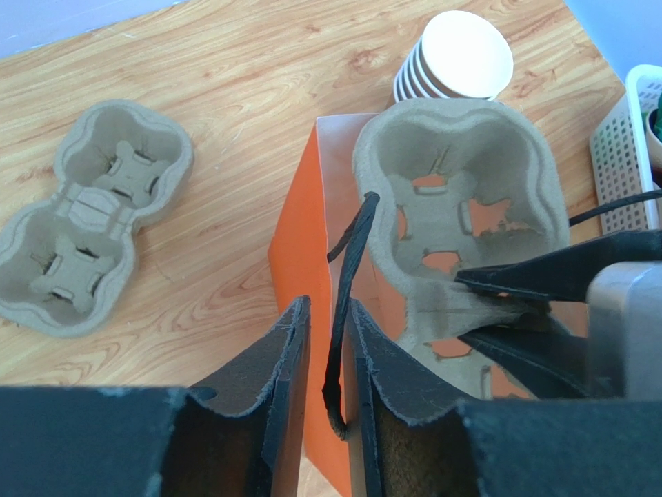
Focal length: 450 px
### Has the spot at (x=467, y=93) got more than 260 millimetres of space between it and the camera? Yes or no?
yes

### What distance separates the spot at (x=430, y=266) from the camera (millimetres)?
251 millimetres

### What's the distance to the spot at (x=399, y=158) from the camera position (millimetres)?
243 millimetres

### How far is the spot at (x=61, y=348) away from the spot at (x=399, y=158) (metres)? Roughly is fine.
0.35 metres

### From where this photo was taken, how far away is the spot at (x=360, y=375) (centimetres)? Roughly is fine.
8 centimetres

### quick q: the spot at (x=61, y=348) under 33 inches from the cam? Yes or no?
yes

